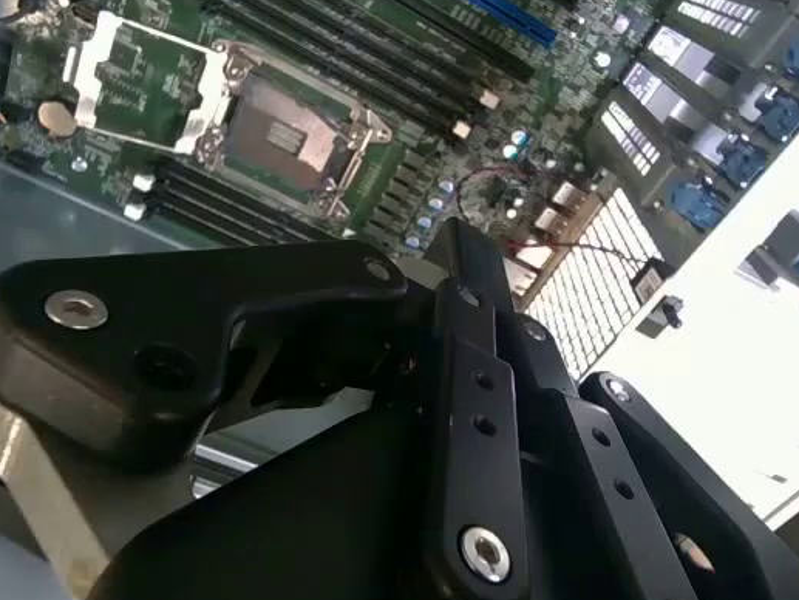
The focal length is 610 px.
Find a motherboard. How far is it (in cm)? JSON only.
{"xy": [235, 75], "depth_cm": 31.7}
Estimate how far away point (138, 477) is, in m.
0.068
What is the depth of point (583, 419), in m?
0.093
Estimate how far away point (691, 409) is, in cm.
48.0
